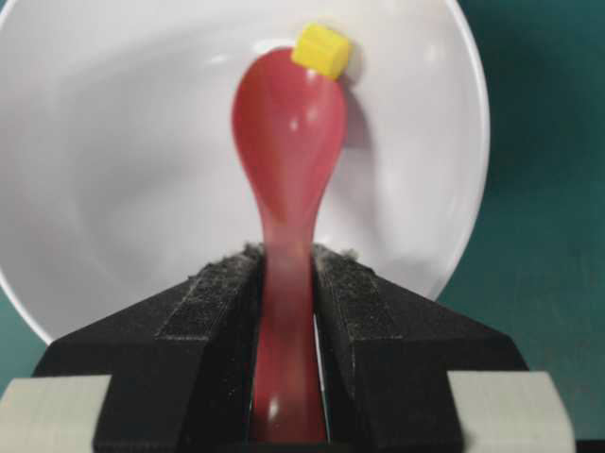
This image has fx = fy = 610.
foreground pick, the spot at column 137, row 293 vs the spot at column 448, row 66:
The spot at column 448, row 66.
the spot at column 475, row 142 depth from viewpoint:
6.4 in.
distance the spot at column 475, row 142 to the spot at column 42, row 142:
5.5 in.
